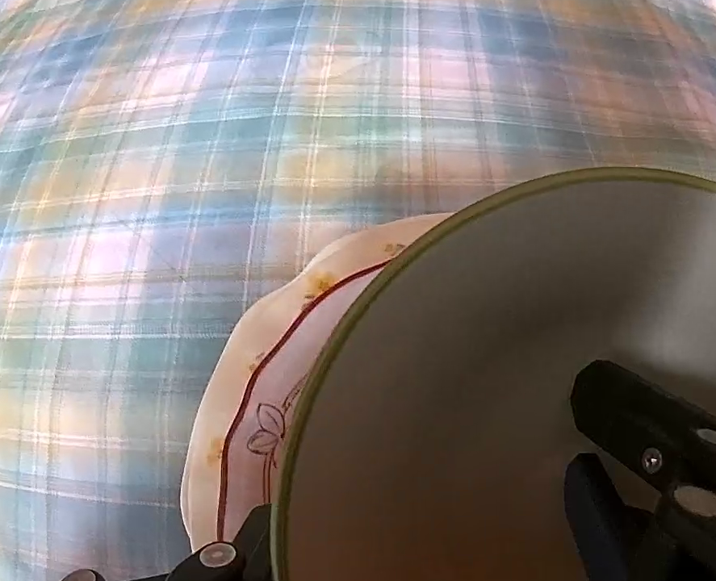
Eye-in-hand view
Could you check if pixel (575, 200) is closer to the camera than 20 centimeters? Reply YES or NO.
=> YES
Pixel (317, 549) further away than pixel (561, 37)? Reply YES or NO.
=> NO
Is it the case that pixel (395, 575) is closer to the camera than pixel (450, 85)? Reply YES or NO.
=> YES
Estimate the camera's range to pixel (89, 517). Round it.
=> 18 centimeters
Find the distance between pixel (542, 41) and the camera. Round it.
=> 29 centimeters
